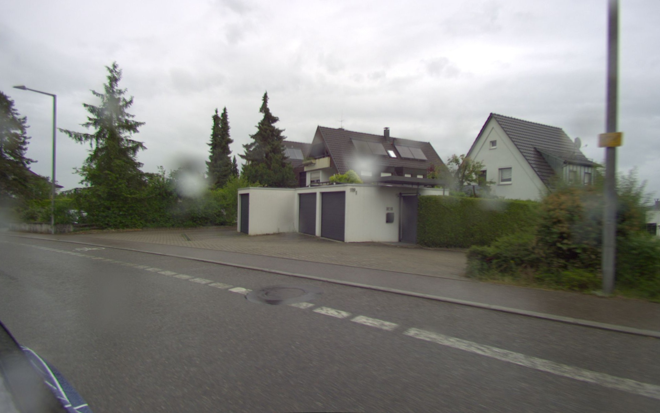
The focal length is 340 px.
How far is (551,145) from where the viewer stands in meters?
26.6

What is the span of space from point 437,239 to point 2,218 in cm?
3719

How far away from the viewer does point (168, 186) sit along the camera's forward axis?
23.0 metres

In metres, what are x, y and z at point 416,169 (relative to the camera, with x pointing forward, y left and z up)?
(37.19, -9.97, 3.82)

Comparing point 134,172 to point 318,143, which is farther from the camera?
point 318,143

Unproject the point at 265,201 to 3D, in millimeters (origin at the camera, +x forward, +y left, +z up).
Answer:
(18808, 3279, 228)

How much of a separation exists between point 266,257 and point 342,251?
2.42 m

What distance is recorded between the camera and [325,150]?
3882 centimetres

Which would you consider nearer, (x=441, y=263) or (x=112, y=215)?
(x=441, y=263)

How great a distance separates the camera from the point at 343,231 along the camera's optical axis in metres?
14.9

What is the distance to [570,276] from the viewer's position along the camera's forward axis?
18.5 ft

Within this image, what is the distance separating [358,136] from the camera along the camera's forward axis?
39.0 m

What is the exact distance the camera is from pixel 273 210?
19015mm

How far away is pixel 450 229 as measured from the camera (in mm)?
14332

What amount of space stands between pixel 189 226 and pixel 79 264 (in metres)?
14.2

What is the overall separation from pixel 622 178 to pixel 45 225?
2758cm

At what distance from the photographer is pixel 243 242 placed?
14716 mm

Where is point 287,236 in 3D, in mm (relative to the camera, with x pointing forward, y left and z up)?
(17559, 1923, -1570)

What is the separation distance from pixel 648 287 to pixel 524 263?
1.68m

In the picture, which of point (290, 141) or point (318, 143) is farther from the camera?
point (290, 141)

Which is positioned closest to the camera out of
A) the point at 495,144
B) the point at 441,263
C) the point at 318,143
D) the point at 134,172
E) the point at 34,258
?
the point at 441,263

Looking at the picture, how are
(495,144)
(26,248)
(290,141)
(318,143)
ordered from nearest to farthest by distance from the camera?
(26,248), (495,144), (318,143), (290,141)

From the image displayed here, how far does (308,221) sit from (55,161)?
52.4ft
